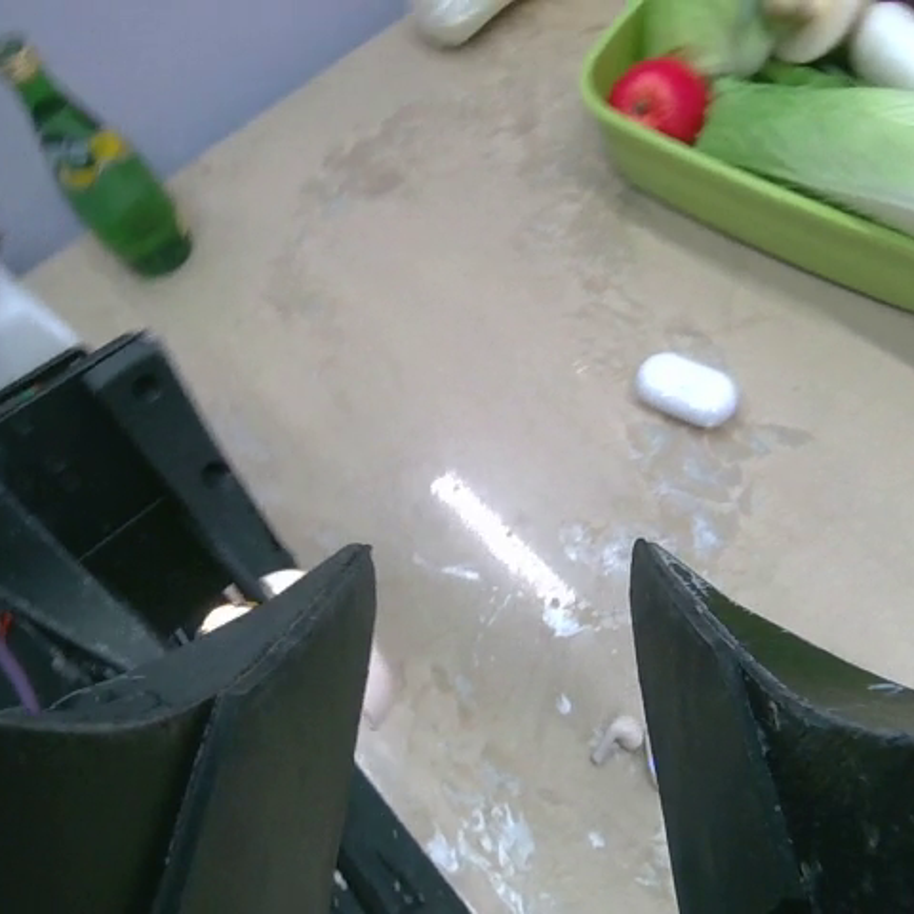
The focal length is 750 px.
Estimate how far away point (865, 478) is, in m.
0.458
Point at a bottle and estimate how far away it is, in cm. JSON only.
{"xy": [117, 195], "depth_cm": 54.4}
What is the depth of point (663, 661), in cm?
11.6
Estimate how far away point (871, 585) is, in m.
0.428
